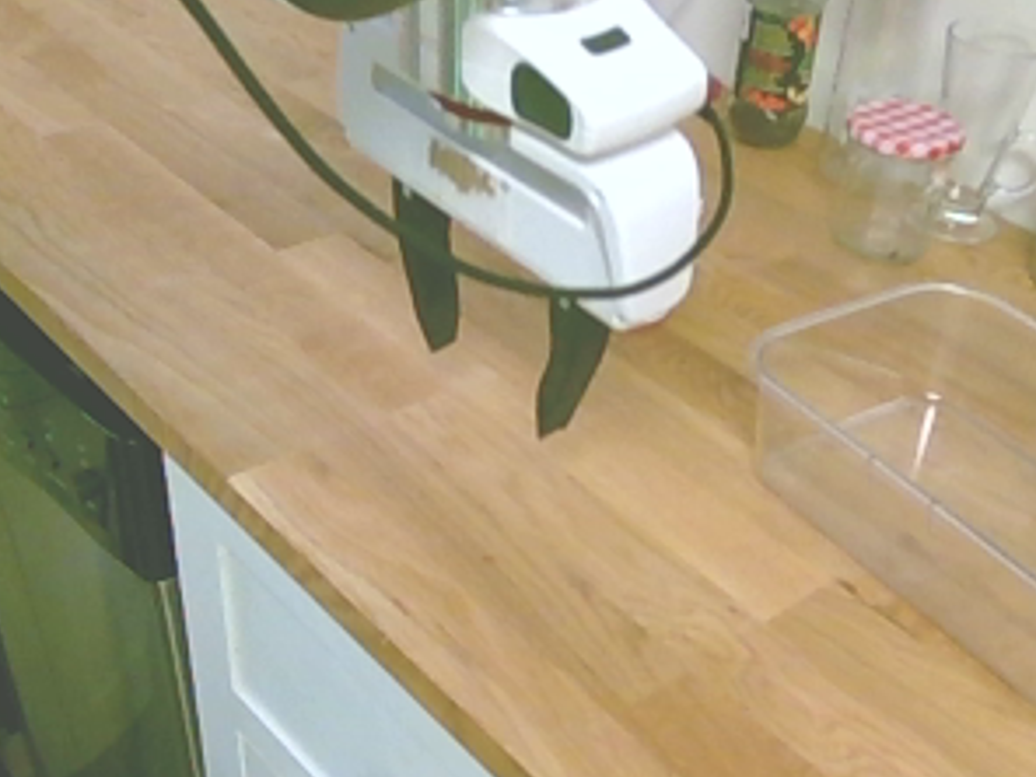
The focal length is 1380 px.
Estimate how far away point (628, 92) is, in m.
0.513
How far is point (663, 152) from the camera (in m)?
0.537
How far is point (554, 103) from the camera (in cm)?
51.3
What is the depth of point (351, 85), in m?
0.634
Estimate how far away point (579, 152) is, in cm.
52.6
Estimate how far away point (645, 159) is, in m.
0.532
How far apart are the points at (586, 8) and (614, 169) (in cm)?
6.4
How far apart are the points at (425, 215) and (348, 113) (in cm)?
5.9
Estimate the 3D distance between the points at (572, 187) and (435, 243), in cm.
12.8
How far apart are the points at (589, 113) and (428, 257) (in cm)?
18.2
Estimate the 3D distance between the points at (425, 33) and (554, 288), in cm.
12.3
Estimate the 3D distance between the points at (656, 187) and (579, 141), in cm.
3.8
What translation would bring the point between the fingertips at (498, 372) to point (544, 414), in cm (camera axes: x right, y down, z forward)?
2.5, 2.2, -3.3
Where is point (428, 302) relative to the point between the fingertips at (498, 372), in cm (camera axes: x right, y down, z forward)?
-3.5, -3.5, -0.3
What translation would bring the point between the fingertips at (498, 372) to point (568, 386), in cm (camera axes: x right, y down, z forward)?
3.7, 1.0, -4.5
